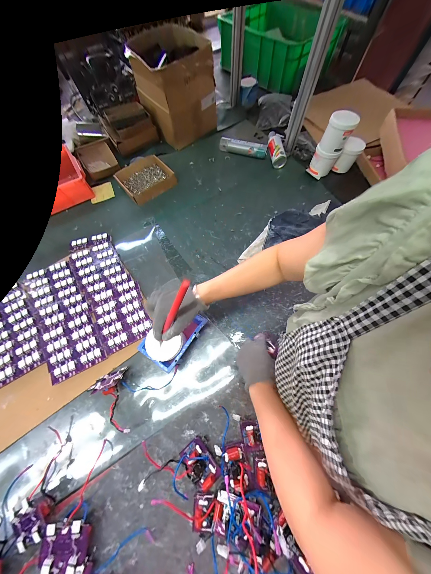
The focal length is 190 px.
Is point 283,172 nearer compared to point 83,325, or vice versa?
point 83,325

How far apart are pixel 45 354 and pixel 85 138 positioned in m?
0.95

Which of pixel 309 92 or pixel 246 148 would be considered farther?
pixel 246 148

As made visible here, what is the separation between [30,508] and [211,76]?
1.46 meters

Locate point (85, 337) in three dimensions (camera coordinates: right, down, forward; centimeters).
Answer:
(-40.4, 15.7, 58.0)

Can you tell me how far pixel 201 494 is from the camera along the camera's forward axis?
0.44 meters

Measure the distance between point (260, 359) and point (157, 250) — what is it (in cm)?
53.0

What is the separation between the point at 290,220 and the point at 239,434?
2.328ft

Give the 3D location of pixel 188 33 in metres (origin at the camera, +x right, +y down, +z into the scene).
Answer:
(-0.116, -1.074, 0.788)

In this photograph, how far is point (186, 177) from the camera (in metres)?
0.86

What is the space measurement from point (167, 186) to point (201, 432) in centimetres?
90.7

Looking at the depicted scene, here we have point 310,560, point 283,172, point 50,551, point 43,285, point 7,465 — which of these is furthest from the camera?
point 283,172

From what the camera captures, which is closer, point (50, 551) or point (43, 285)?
point (50, 551)

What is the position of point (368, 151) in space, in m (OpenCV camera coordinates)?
(0.647, -0.572, 0.788)

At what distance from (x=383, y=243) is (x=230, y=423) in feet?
1.74

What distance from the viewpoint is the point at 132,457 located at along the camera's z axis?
0.48 m

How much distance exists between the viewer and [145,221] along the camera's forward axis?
77.3 centimetres

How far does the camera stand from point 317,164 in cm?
77.7

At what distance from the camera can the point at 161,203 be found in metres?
0.81

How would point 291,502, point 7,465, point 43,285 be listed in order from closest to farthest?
point 291,502
point 7,465
point 43,285

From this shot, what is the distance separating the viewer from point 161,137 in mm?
927

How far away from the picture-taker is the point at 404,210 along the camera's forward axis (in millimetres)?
159

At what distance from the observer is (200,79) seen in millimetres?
772
